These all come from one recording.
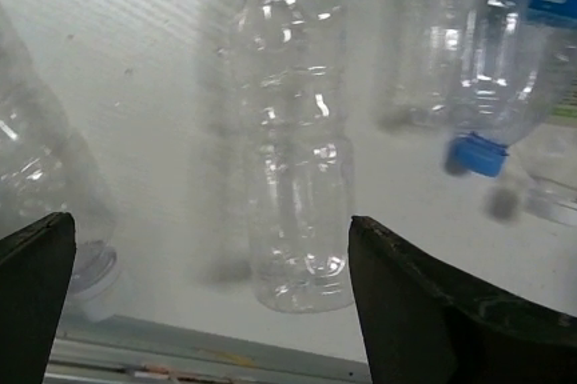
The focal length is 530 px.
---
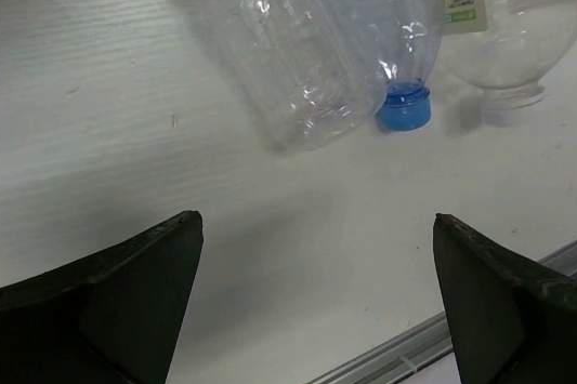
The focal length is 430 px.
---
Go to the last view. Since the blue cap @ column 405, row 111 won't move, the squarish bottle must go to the right in the image to meet it.
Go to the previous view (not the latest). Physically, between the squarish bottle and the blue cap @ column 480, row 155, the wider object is the squarish bottle.
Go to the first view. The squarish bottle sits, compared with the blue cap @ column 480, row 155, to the left in the photo.
